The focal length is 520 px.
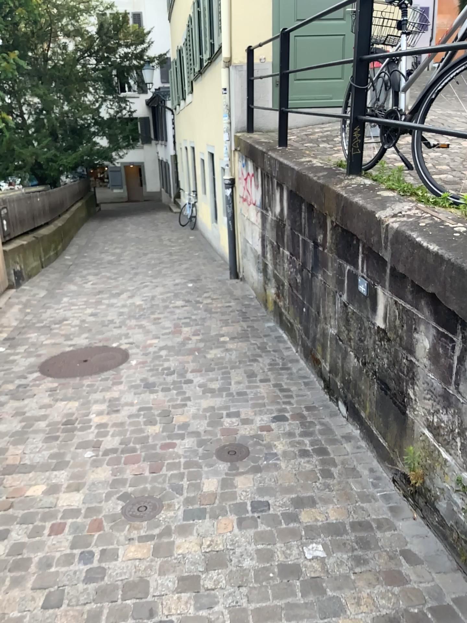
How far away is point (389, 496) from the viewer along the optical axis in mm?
2385

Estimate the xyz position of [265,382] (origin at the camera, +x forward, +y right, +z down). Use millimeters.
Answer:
(3791, 237, 562)

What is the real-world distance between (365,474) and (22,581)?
1.59 metres

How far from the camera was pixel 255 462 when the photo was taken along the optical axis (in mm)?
2738

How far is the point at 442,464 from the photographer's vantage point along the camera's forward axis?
2.03 metres

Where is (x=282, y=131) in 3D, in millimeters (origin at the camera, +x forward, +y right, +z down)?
(4703, 448, -1561)

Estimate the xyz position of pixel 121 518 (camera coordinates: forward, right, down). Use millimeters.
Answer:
(2361, -502, 967)

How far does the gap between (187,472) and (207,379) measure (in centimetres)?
124

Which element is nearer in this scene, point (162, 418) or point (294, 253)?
point (162, 418)

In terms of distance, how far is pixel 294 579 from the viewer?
194cm

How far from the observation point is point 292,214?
13.5 feet

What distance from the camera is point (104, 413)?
11.2 feet

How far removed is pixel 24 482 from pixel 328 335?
6.49ft

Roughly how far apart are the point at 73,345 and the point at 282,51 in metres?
3.18

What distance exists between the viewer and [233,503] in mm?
2406

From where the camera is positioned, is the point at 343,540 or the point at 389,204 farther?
the point at 389,204

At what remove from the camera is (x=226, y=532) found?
2.21m

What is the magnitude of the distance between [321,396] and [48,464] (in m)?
1.73

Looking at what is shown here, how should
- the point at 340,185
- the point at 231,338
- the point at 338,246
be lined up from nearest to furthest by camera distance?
the point at 340,185 → the point at 338,246 → the point at 231,338

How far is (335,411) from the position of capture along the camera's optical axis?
3262mm

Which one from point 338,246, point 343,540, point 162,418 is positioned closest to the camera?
point 343,540

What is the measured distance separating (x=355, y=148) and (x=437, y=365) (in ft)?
4.99

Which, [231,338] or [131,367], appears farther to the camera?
[231,338]
